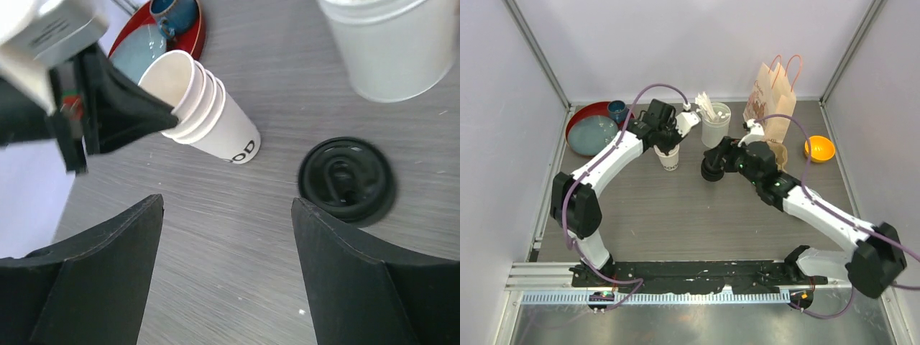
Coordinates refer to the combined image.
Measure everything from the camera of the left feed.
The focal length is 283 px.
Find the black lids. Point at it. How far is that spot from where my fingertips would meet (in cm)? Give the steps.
Where the fingertips would meet: at (225, 206), depth ≈ 14.9 cm
Black lids: at (348, 179), depth ≈ 26.0 cm
Ahead = object depth - fingertip depth = 26.0 - 14.9 = 11.1 cm
Right of the fingertips ≈ 11.1 cm
Down from the fingertips ≈ -1.1 cm
Distance = √(ahead² + right² + down²) = √(11.1² + 11.1² + (-1.1)²) = 15.7 cm
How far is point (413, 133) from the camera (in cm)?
29.9
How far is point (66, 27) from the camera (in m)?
0.135
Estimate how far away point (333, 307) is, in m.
0.093
